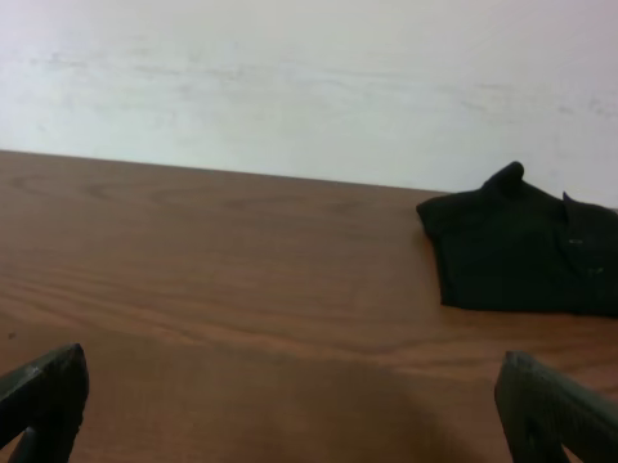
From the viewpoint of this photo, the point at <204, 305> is 365 mm away.
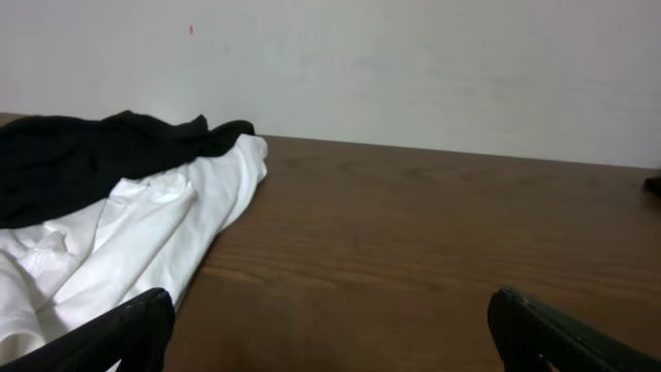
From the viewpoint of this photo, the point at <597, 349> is 60 mm away.
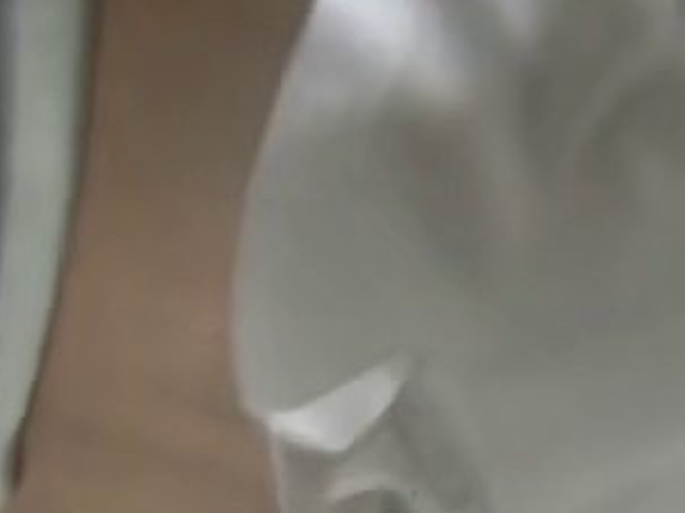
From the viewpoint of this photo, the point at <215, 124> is 185 mm away.
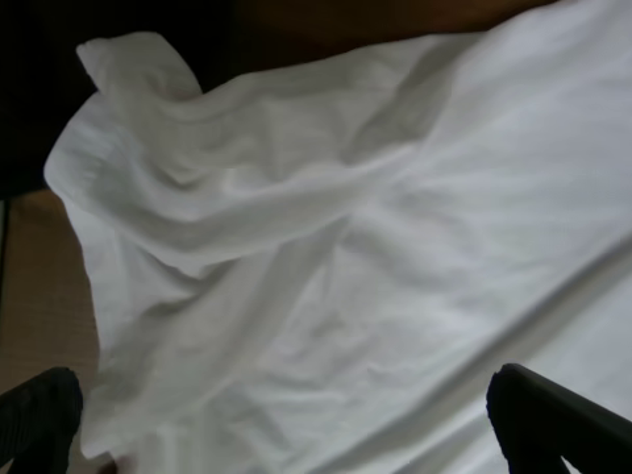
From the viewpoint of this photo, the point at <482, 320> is 251 mm away.
